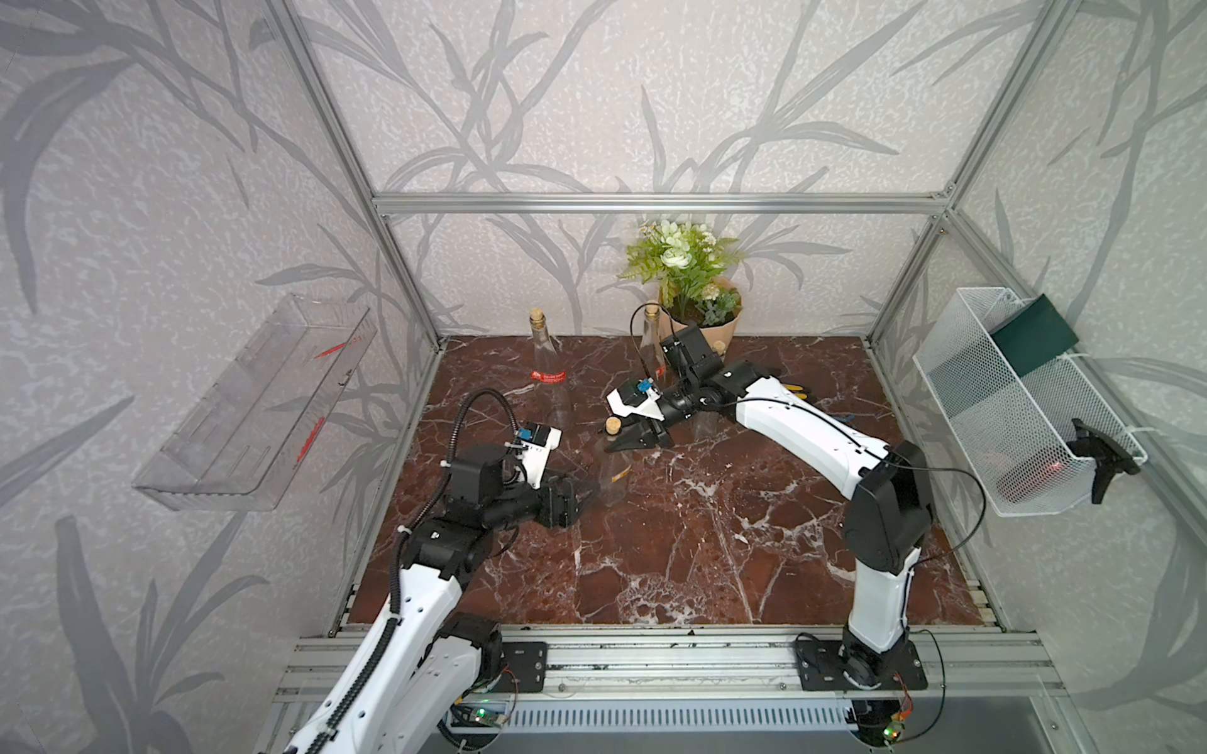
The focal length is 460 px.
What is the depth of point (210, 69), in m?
0.622
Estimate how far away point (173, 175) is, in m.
0.572
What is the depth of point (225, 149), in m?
0.645
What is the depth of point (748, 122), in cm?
86.3
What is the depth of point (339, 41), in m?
0.755
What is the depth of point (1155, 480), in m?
0.576
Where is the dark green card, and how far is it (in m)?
(1030, 338), 0.742 m
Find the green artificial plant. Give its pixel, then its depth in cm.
(689, 263), 96.0 cm
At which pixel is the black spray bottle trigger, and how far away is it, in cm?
(1112, 457), 55.2 cm
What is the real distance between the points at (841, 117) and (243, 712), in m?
1.379
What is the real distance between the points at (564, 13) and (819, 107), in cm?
47.0
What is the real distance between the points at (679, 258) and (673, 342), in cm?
33.9
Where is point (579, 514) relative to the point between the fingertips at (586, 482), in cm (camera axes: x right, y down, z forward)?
-0.2, 2.9, -7.4
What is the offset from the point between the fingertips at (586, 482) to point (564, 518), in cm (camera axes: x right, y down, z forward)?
-2.2, 3.1, -9.0
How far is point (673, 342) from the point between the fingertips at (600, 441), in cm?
19.6
